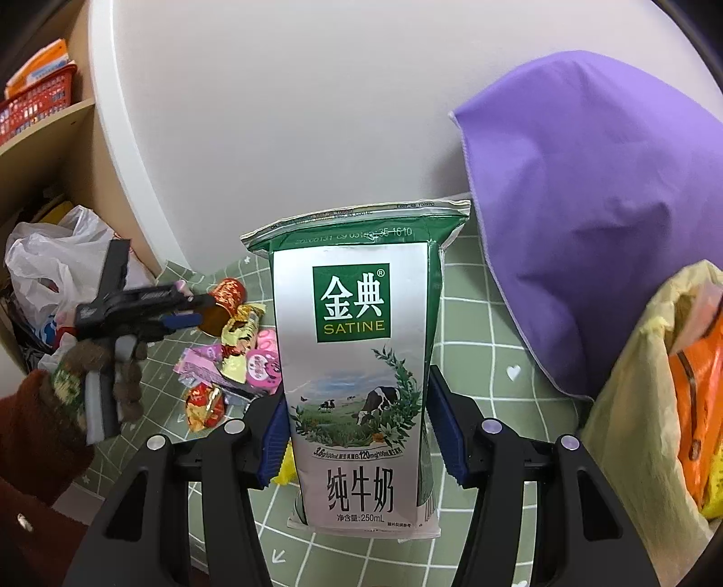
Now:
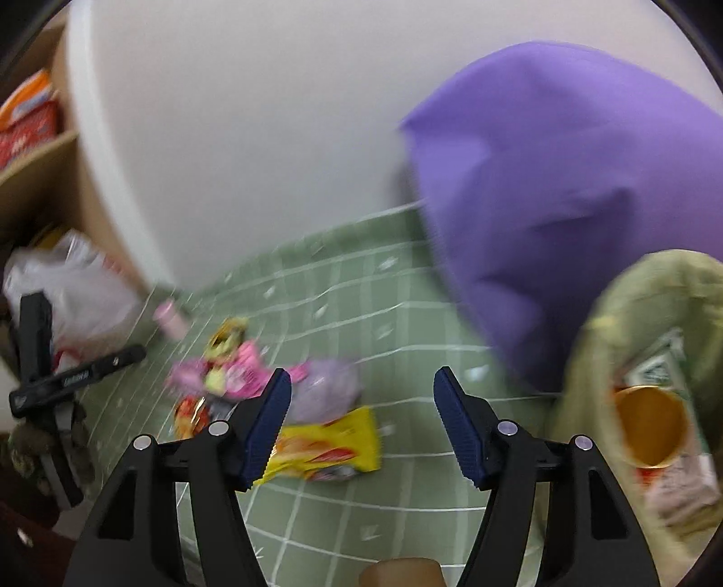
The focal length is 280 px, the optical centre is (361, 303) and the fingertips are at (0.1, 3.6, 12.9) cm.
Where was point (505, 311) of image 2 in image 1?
[543, 313]
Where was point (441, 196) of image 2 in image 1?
[487, 191]
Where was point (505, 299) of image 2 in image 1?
[543, 300]
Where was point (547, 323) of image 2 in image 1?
[577, 328]
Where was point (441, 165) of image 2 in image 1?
[490, 160]
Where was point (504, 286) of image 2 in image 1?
[542, 287]
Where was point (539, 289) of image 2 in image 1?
[575, 293]
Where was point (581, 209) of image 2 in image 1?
[624, 218]
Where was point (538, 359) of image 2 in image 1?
[572, 362]
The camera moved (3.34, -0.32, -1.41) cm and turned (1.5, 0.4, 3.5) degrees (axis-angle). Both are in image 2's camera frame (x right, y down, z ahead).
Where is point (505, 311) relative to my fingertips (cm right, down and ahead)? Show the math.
In image 1: (543, 313)
Lens distortion: too large to triangulate
Depth ≈ 25.0 cm
Right of the camera ≈ 14.3 cm
Down from the camera ≈ 0.8 cm
From the fingertips = (right, down, depth) - fingertips = (14.3, 0.8, 25.0) - (0.1, 3.6, 12.9) = (14.2, -2.8, 12.1) cm
If I closed now, would that point be between the fingertips? no
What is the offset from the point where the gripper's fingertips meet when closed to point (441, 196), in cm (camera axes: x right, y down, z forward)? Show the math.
In image 1: (487, 191)
Lens distortion: too large to triangulate
Depth ≈ 23.1 cm
Right of the camera ≈ 7.2 cm
Down from the camera ≈ -9.6 cm
From the fingertips = (right, down, depth) - fingertips = (7.2, -9.6, 23.1) - (0.1, 3.6, 12.9) = (7.1, -13.2, 10.2) cm
If I closed now, would that point be between the fingertips? no
